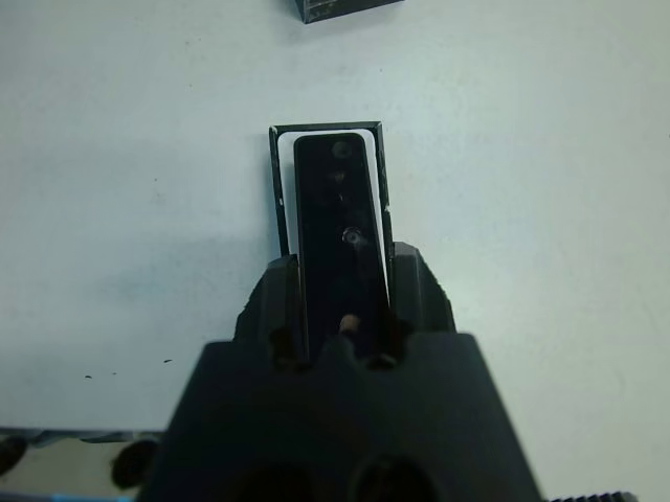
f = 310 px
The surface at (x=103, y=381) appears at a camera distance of 14.7 centimeters.
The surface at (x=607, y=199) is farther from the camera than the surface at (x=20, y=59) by 4.4 centimeters.
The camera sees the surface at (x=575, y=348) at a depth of 18.1 centimeters.
